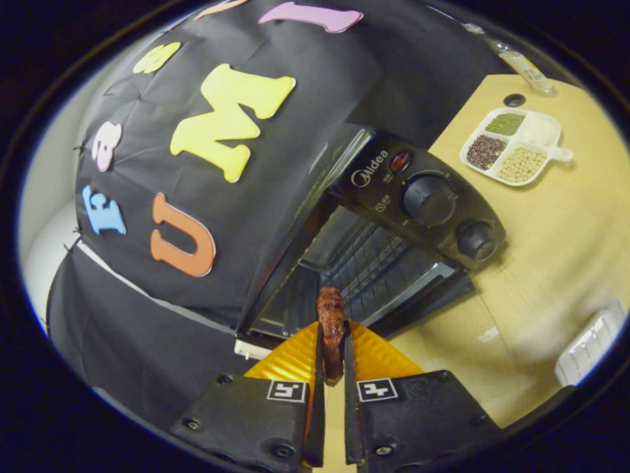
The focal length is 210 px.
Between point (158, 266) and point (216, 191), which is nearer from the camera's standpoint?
point (216, 191)

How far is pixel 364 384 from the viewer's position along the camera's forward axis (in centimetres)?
5.9

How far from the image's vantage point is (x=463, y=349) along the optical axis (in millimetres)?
149

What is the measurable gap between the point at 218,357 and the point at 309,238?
2.823 ft

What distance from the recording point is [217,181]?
1.848 ft

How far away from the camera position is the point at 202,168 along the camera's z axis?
54.5cm

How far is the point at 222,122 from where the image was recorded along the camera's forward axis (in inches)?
18.68

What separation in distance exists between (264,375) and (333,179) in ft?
0.43

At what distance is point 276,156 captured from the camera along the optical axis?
1.701 feet

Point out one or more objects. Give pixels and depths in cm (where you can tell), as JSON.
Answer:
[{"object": "wire rack", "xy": [361, 263]}, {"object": "white divided dish", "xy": [516, 148]}, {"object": "black toaster oven", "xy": [407, 197], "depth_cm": 12.6}]

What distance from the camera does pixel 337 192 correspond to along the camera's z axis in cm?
13.1

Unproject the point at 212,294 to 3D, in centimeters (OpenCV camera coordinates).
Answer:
(-42.4, 26.6, 75.8)

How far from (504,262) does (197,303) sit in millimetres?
1019

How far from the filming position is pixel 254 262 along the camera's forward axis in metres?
0.68

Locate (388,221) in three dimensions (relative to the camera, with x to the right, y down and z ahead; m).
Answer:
(0.051, -0.012, 0.141)

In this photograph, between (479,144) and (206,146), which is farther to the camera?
(206,146)

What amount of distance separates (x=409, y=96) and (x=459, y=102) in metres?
0.16

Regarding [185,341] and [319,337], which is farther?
[185,341]
